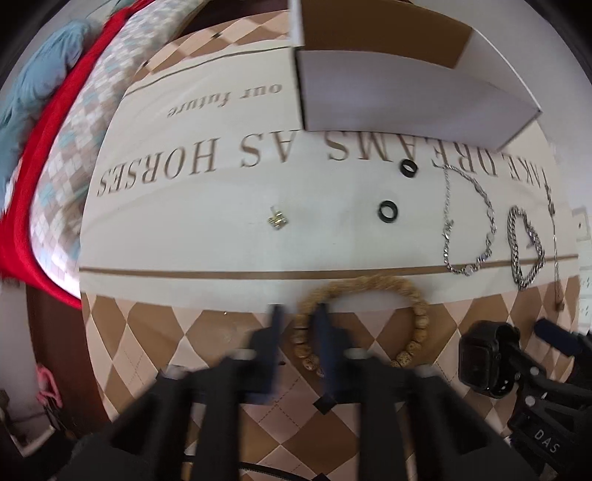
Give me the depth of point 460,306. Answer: 120mm
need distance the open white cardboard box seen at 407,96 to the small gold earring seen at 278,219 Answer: 111mm
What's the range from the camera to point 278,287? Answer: 132mm
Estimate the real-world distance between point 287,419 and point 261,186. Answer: 155mm
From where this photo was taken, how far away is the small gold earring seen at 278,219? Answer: 137mm
